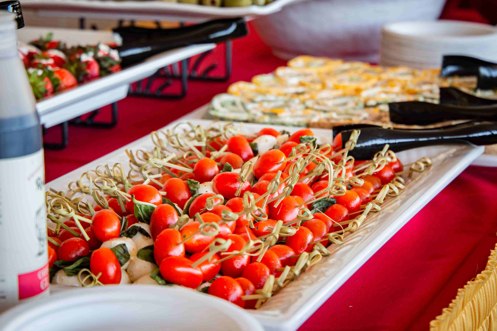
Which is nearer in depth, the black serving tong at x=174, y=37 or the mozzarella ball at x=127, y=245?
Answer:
The mozzarella ball
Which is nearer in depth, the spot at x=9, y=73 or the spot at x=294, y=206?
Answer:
The spot at x=9, y=73
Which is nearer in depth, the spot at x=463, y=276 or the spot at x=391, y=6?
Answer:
The spot at x=463, y=276
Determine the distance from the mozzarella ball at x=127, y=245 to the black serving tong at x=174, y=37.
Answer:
Approximately 60.5 centimetres
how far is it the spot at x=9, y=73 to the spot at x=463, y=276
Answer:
Approximately 38.8 centimetres
